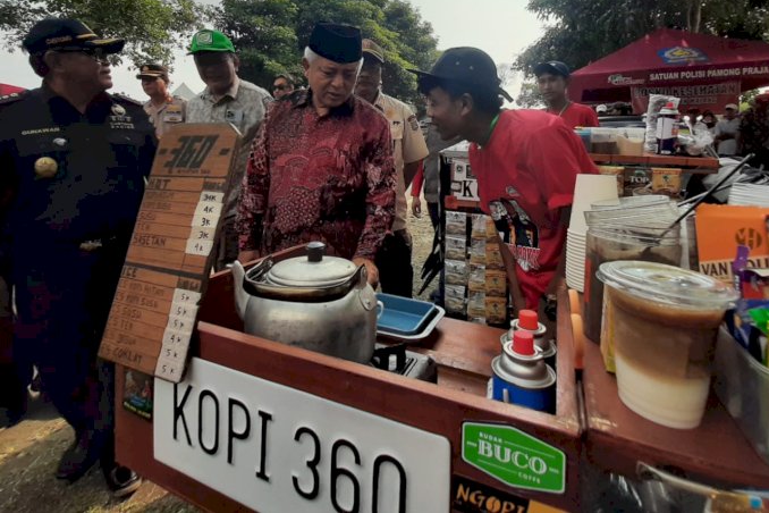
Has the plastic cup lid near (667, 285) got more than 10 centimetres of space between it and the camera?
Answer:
Yes.
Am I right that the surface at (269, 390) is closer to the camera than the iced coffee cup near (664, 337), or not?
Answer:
No.
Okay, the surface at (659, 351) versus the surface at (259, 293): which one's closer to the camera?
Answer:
The surface at (659, 351).
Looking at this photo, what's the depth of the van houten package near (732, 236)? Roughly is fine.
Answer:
49 centimetres.
